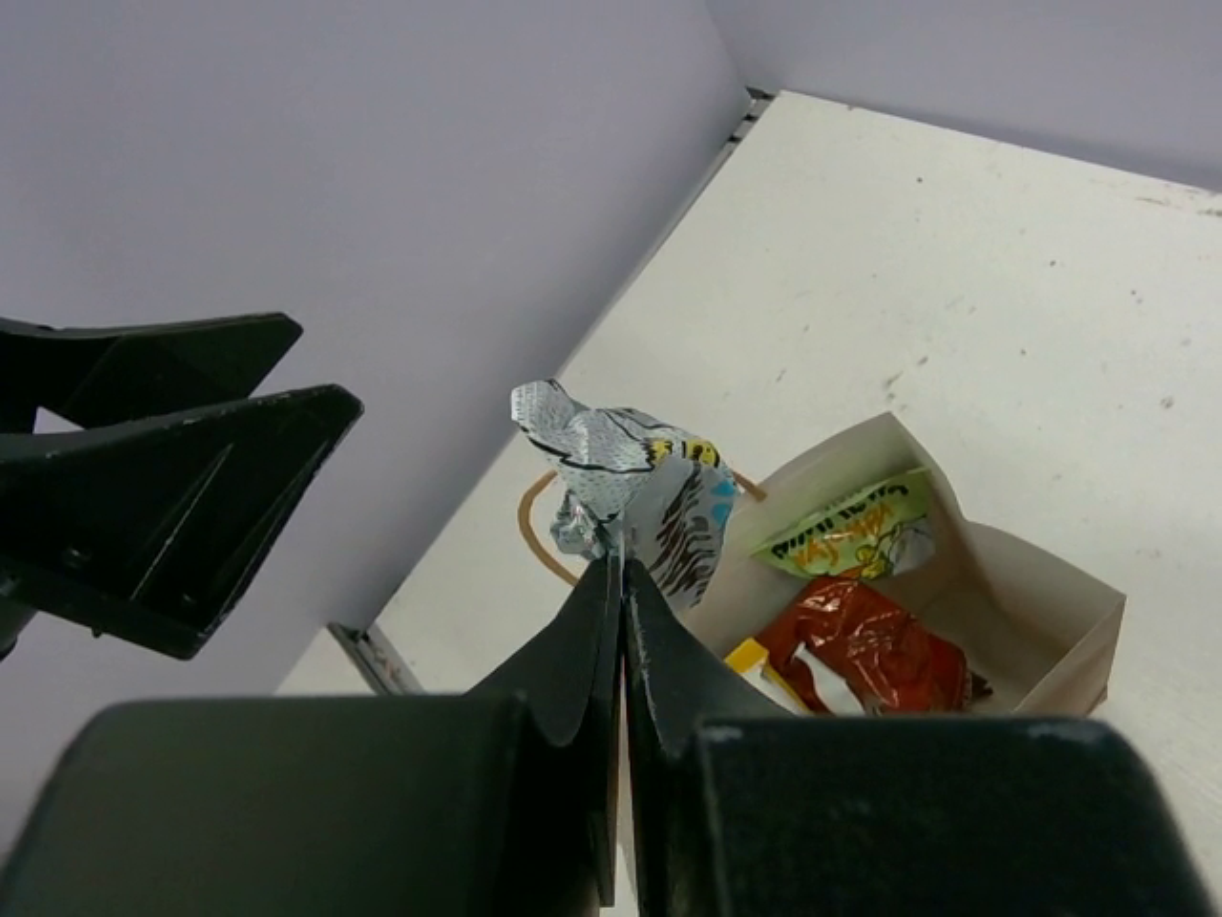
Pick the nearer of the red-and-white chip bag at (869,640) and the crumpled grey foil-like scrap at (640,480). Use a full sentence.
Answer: Comparing the red-and-white chip bag at (869,640) with the crumpled grey foil-like scrap at (640,480), the nearer to the camera is the crumpled grey foil-like scrap.
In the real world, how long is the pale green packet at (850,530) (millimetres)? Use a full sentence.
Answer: In the real world, the longest dimension of the pale green packet at (850,530) is about 72 millimetres.
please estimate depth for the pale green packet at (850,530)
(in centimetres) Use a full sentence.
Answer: The camera is separated from the pale green packet at (850,530) by 35.0 centimetres.
